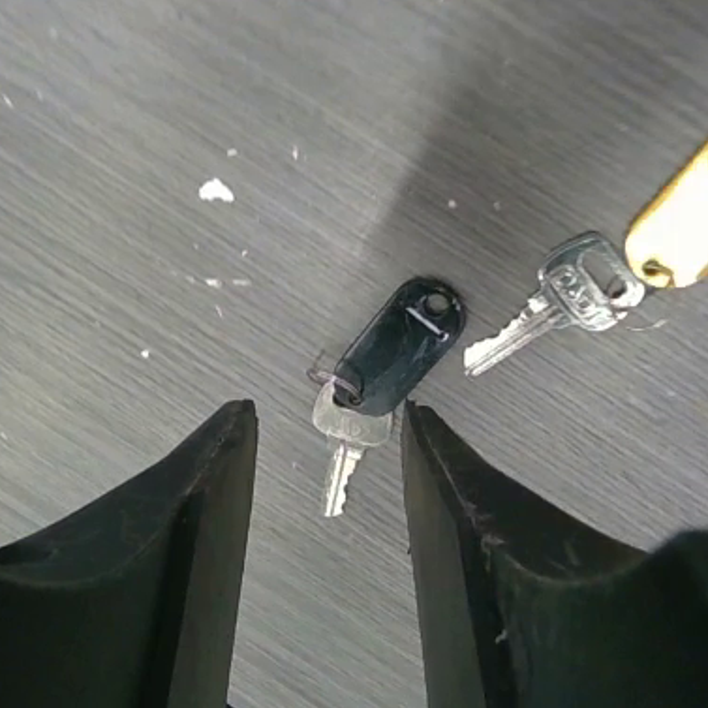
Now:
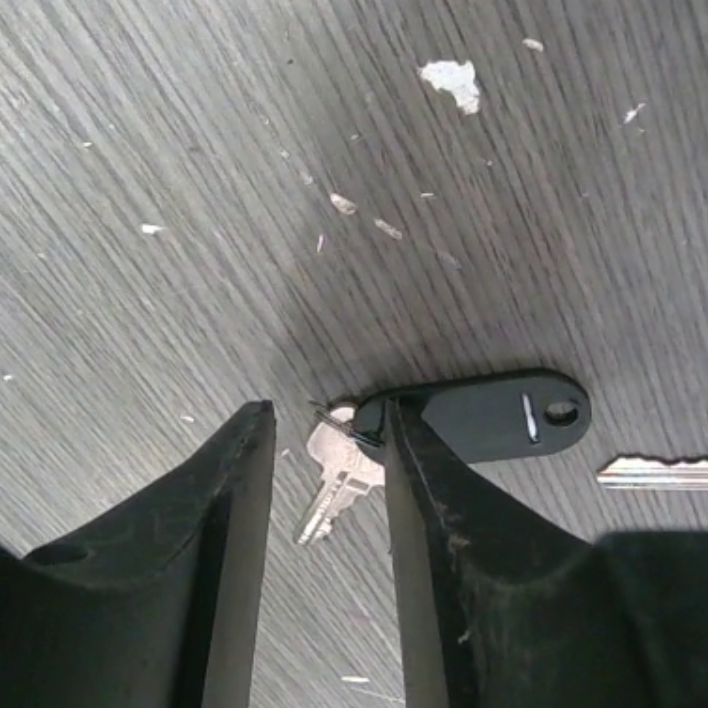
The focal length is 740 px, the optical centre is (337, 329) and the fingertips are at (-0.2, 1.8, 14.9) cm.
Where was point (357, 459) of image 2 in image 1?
[348, 425]
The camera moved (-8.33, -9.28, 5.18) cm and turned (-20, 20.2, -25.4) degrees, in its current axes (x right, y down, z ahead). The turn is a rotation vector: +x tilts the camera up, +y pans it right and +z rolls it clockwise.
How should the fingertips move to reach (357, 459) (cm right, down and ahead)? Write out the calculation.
Match in image 1: (348, 425)
Lens distortion: small
Corrected for the turn = (348, 425) rotated by (20, -20.2, 25.4) degrees = (95, 100)
Disparity in y = 100 - 459 = -359 px
Pixels from centre = 100 - 329 = -229 px
Depth = (focal length · move down - pixels from centre · move ahead) / disparity = (740 · (-9.28) - (-229) · 5.18) / (-359) = (-6867.2 - (-1186.22)) / (-359) = -5680.98 / (-359) = 15.8 cm
Right of the camera = (x - centre x) · depth / focal length = (357 - 337) · 15.8 / 740 = 0.4 cm
Down from the camera = (y - centre y) · depth / focal length = (459 - 329) · 15.8 / 740 = 2.8 cm
Offset = (right, down, depth) - fingertips = (0.4, 2.8, 15.8) - (-0.2, 1.8, 14.9) = (0.6, 1.0, 0.9) cm
Between the fingers? maybe
